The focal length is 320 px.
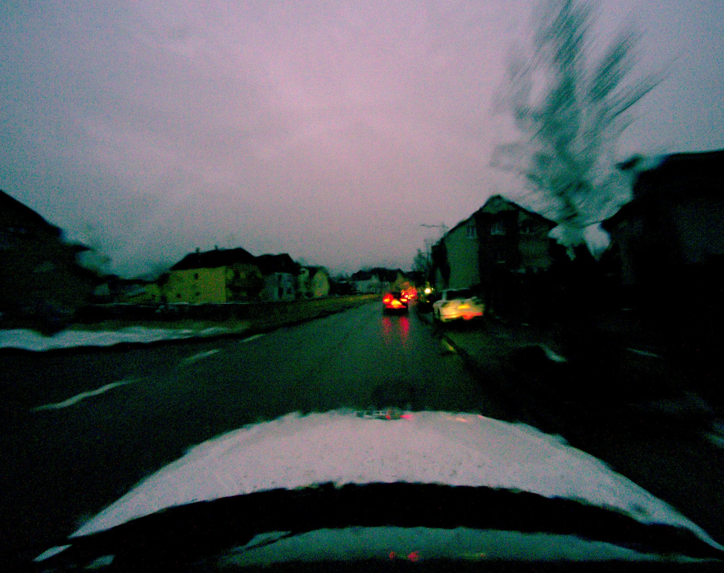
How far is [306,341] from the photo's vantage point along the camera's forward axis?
9.78 meters

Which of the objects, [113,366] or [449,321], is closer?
[113,366]

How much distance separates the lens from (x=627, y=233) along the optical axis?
22860 millimetres

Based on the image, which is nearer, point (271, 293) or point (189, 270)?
point (189, 270)

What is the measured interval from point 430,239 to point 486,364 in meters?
19.5

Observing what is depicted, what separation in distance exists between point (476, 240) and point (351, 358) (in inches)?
1113

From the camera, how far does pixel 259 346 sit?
9.24m

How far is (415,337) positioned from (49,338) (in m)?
11.7

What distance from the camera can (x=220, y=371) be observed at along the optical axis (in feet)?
21.0

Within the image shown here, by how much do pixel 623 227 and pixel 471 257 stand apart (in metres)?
12.6

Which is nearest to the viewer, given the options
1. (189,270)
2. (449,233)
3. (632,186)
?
(632,186)

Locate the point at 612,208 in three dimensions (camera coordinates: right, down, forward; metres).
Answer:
(3.58, -1.09, 4.36)

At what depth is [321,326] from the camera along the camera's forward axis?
46.9ft

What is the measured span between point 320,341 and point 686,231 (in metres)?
14.7

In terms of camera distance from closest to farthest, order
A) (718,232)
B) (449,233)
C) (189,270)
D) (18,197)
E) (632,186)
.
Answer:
(632,186)
(18,197)
(718,232)
(449,233)
(189,270)

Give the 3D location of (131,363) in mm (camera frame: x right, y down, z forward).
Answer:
(-5125, 1694, 7310)

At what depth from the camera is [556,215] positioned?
4.59 m

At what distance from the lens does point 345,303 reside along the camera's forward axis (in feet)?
111

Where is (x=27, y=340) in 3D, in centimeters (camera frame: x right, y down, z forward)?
(-1028, 165, 1023)

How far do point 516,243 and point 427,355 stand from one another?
358 cm

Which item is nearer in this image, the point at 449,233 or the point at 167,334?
the point at 167,334

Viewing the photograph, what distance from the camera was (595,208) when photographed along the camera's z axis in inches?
175

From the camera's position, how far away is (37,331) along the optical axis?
12256mm
